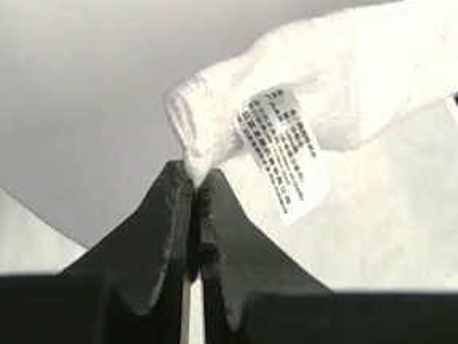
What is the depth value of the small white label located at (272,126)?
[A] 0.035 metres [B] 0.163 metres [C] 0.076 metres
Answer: B
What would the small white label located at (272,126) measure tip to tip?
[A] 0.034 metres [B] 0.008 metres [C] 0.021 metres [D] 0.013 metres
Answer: A
